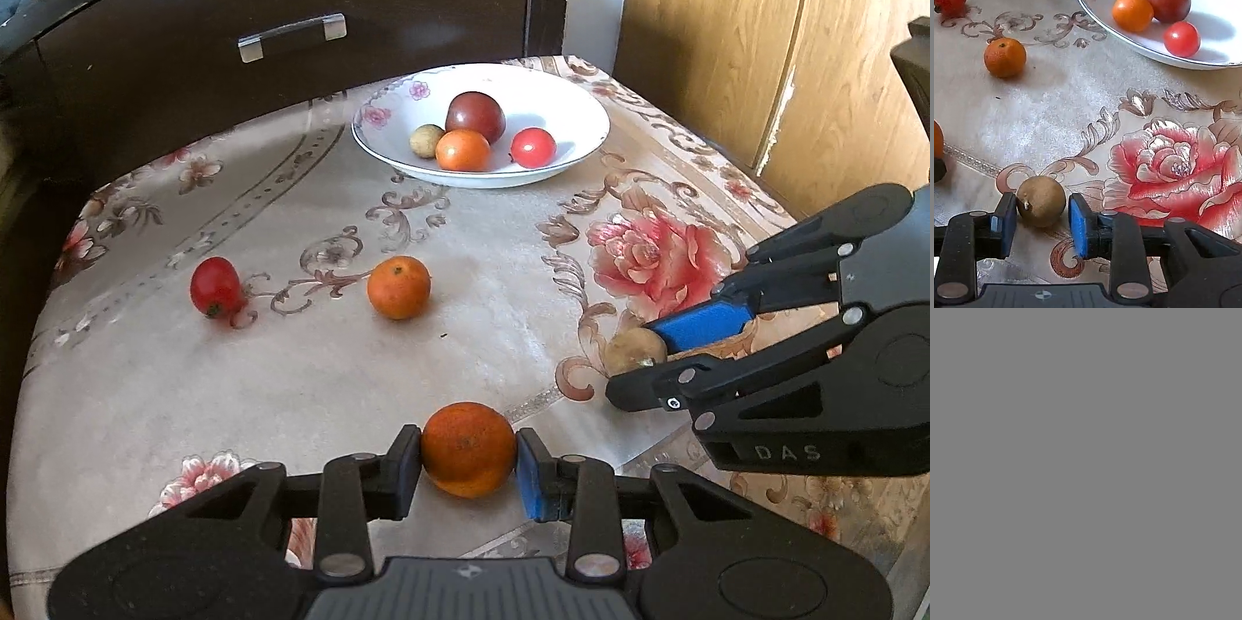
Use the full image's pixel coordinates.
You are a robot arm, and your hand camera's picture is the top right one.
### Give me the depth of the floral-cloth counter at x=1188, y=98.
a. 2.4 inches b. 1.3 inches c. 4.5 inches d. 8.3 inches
d.

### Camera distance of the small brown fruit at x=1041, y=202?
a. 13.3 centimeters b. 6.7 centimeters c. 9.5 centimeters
a.

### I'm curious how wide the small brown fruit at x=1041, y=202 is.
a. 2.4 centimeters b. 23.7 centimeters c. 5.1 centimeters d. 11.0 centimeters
a.

